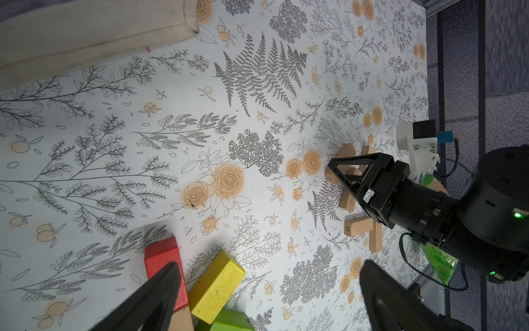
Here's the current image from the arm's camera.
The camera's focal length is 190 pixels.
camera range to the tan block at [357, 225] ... 35.4 cm
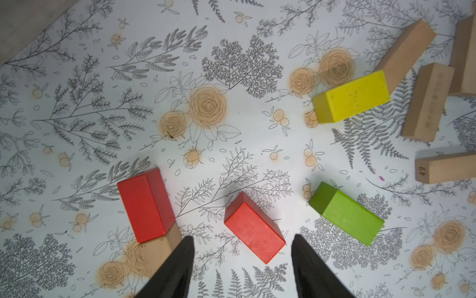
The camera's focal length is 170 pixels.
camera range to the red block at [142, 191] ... 15.6 cm
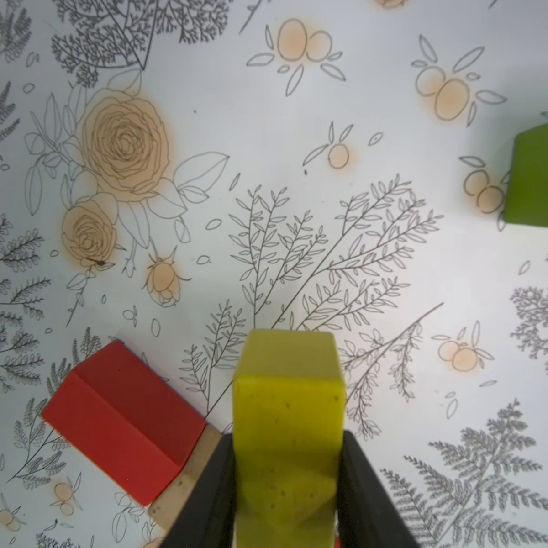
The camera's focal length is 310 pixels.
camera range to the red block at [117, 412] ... 12.2 cm
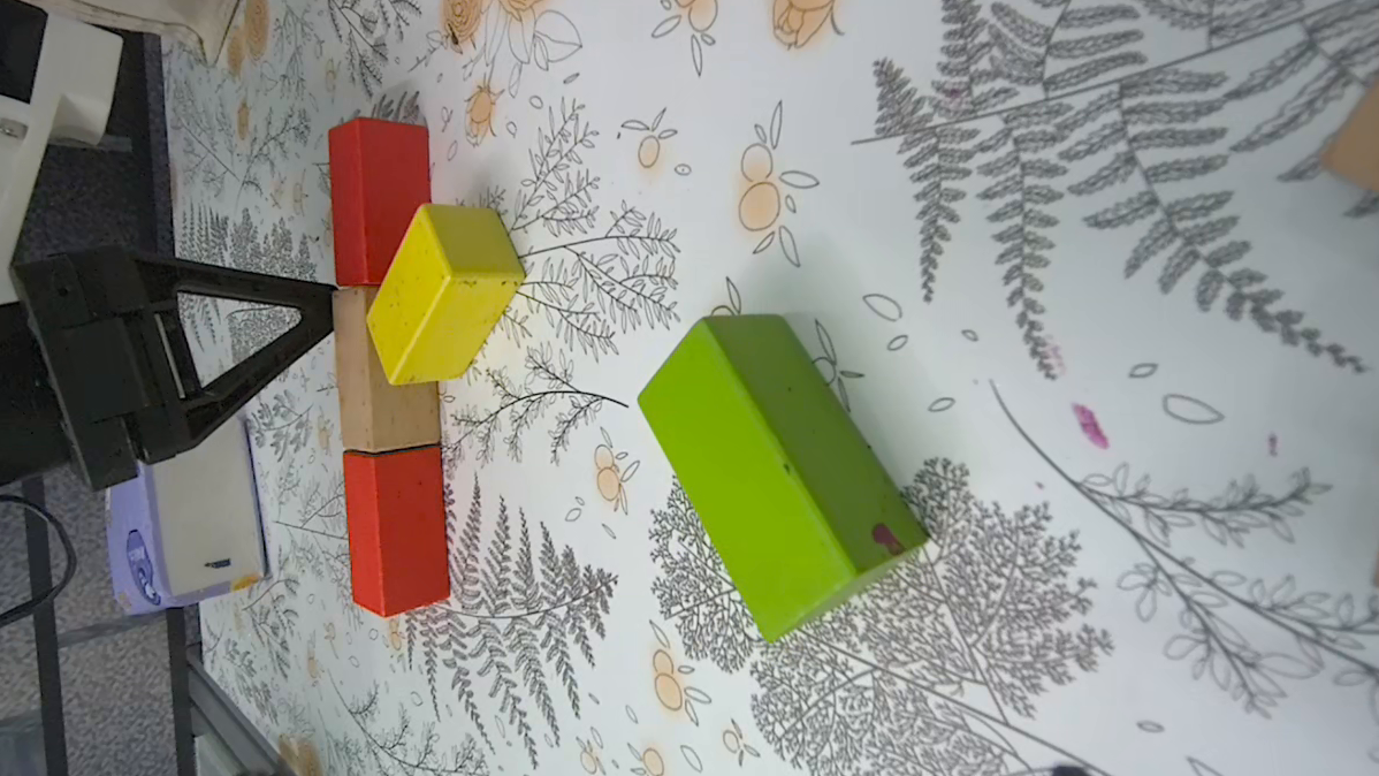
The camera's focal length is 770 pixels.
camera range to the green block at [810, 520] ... 15.3 cm
